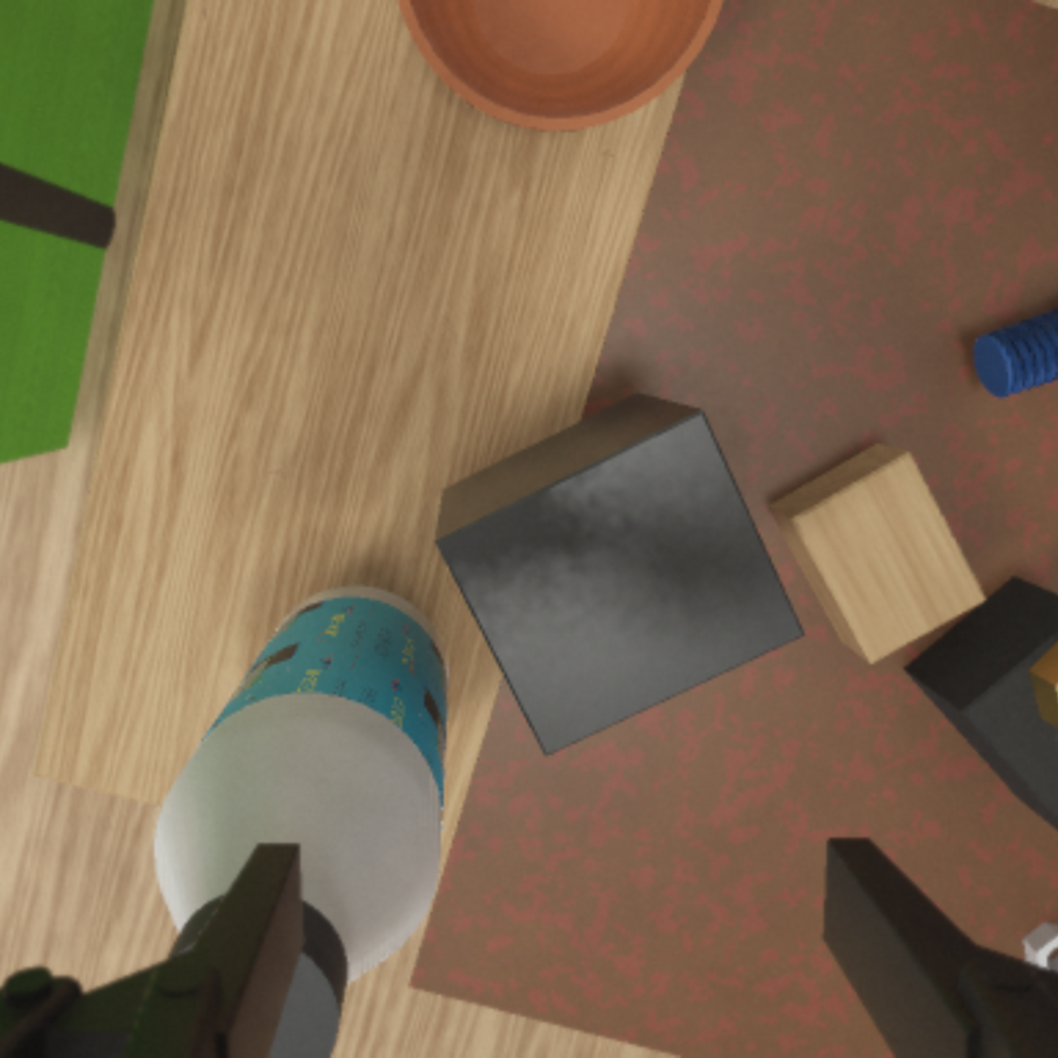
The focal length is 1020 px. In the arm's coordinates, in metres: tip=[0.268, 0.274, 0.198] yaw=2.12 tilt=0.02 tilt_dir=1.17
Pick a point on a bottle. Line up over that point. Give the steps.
Bottle: pixel (323, 786)
Going straight down, the gripper lands at: (520, 659)
Offset right in the image ≈ -0.040 m
Offset up in the image ≈ -0.011 m
Image right, in the arm's axes = (cos(yaw), sin(yaw)) = (cos(2.12), sin(2.12)) = (-0.522, 0.853)
Image up, in the arm's axes = (-sin(yaw), cos(yaw)) = (-0.853, -0.522)
Move = offset right · image right + offset up · image up = -0.040 · (-0.522, 0.853) + (-0.011) · (-0.853, -0.522) = (0.030, -0.028) m
Goal = tip + move = (0.268, 0.274) + (0.030, -0.028) = (0.298, 0.246) m
Length of the move = √(0.030² + (-0.028)²) = 0.041 m
Lined up to begin with (within 0.02 m)? 0.041 ≥ 0.02, so no
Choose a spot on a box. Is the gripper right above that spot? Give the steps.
Box: pixel (1018, 731)
Going straight down, the gripper lands at: (520, 659)
Offset right in the image ≈ 0.143 m
Offset up in the image ≈ -0.038 m
Image right, in the arm's axes = (cos(yaw), sin(yaw)) = (cos(2.12), sin(2.12)) = (-0.522, 0.853)
Image up, in the arm's axes = (-sin(yaw), cos(yaw)) = (-0.853, -0.522)
Move = offset right · image right + offset up · image up = 0.143 · (-0.522, 0.853) + (-0.038) · (-0.853, -0.522) = (-0.042, 0.142) m
Goal = tip + move = (0.268, 0.274) + (-0.042, 0.142) = (0.226, 0.416) m
Length of the move = √((-0.042)² + 0.142²) = 0.148 m
Lined up (within 0.02 m)? 0.148 ≥ 0.02, so no
